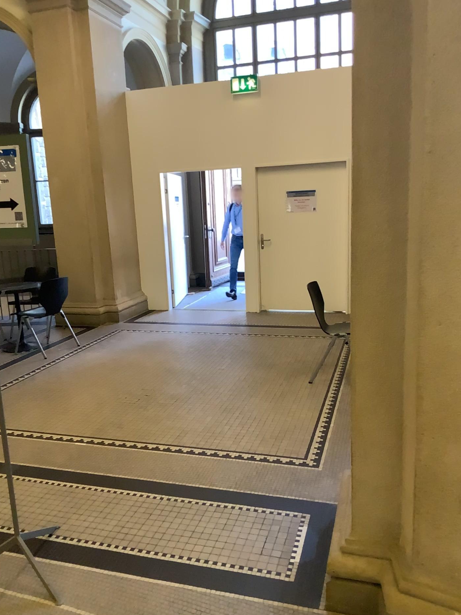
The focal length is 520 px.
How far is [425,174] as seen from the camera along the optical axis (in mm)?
1517

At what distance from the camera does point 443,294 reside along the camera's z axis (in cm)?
150

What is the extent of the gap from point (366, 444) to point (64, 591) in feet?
4.50

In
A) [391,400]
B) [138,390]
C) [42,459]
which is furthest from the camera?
[138,390]

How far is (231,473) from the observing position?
2999 millimetres

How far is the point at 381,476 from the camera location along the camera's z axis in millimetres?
1916

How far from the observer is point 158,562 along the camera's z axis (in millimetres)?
2288

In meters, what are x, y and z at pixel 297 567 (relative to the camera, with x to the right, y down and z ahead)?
(0.28, 1.09, 2.21)

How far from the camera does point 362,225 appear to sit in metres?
1.76

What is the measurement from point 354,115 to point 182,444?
2399mm

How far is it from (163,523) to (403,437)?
1.35 m

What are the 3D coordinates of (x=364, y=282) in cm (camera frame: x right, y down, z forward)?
(46, -9, 180)

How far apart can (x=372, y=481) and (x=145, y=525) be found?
120 centimetres

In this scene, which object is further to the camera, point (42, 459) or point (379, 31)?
point (42, 459)

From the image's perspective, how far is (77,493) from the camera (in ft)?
9.40

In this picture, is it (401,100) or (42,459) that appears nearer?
(401,100)

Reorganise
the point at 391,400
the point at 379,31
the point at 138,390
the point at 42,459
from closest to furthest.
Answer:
the point at 379,31
the point at 391,400
the point at 42,459
the point at 138,390

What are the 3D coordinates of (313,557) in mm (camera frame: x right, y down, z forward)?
(357, 1083, 2273)

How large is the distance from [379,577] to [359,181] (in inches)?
54.8

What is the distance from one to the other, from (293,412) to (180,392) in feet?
3.37

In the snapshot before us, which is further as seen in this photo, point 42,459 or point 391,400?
point 42,459

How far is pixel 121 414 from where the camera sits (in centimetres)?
393

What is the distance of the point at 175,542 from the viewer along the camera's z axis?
2417mm
